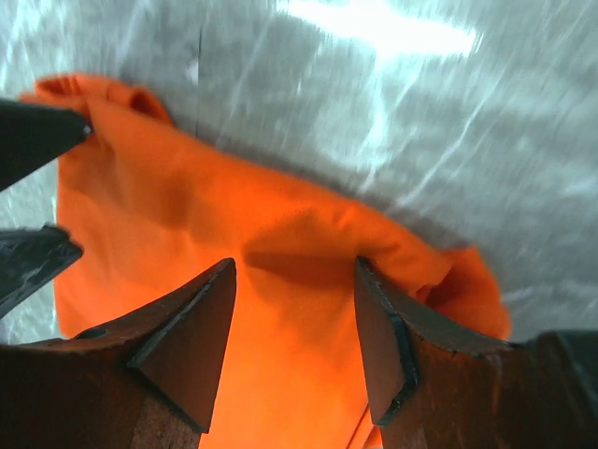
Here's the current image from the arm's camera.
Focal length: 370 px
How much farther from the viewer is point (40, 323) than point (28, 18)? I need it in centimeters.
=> 17.1 cm.
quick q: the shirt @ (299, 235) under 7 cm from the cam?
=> No.
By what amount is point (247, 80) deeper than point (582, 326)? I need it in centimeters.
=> 3.5 cm.
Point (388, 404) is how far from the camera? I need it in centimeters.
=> 8.4 cm.
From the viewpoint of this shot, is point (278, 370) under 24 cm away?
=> Yes.
